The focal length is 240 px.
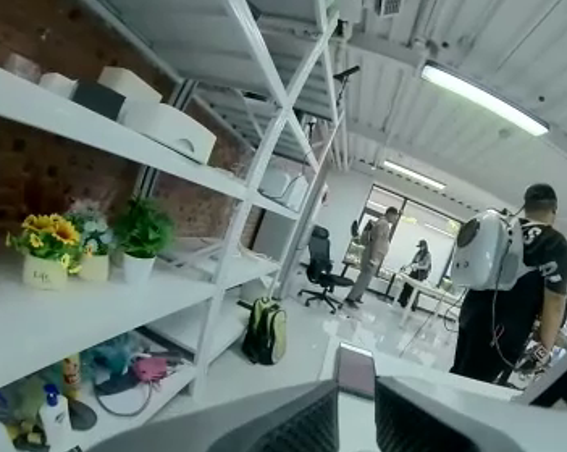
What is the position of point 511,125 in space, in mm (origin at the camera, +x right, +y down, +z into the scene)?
(2465, -1299, 1934)

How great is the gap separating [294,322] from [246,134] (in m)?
1.830

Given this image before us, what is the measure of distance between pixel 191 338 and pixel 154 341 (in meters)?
0.203

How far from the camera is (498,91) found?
5.500ft

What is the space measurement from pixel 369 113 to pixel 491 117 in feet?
6.083

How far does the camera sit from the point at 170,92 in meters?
1.222

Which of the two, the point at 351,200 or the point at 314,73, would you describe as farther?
the point at 351,200

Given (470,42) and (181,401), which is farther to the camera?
(470,42)

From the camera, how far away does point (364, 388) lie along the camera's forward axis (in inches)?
12.69

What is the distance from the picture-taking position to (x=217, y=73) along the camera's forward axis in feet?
3.268

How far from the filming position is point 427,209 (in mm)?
4177

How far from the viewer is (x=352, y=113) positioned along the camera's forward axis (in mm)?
3787

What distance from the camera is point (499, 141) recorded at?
229.1cm

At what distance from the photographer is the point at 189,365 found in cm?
107.5

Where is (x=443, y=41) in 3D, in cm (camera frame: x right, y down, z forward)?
(125.8, -172.7, 162.0)

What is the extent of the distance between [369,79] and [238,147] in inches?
76.66

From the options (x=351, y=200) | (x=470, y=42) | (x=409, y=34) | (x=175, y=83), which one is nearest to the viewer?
(x=175, y=83)

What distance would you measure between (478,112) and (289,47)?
2.336 metres

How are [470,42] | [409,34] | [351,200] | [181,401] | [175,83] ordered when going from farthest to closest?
1. [351,200]
2. [409,34]
3. [470,42]
4. [175,83]
5. [181,401]

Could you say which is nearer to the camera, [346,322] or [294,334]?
[294,334]

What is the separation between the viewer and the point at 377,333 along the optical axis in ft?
9.095

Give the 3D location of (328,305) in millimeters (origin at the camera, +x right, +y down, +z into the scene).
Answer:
(608, 1138, 3311)

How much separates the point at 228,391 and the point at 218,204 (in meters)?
1.452
